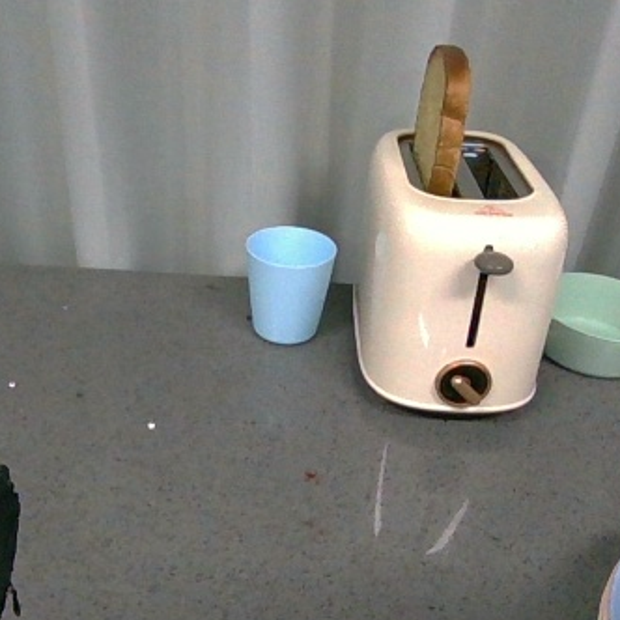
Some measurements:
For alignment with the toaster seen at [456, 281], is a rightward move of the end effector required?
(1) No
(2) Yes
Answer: 2
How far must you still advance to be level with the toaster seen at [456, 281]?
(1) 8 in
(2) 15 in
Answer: 2
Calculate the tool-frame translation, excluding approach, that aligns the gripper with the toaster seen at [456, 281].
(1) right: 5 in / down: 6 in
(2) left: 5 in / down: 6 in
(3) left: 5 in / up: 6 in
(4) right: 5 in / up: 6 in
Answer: 1
